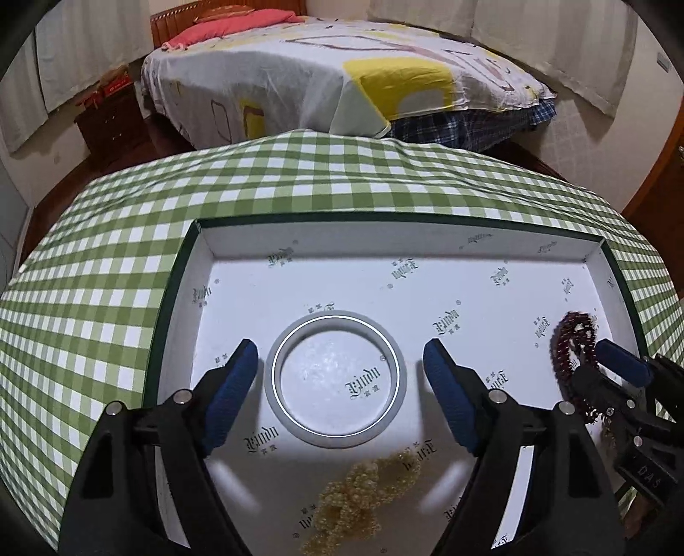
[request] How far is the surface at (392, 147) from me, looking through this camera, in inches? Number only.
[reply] 10.2
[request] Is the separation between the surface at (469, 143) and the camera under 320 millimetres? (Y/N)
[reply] N
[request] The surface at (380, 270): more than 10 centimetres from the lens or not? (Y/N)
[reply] Y
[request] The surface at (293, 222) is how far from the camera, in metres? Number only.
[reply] 0.141
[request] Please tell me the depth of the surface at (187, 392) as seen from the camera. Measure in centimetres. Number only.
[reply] 7.1
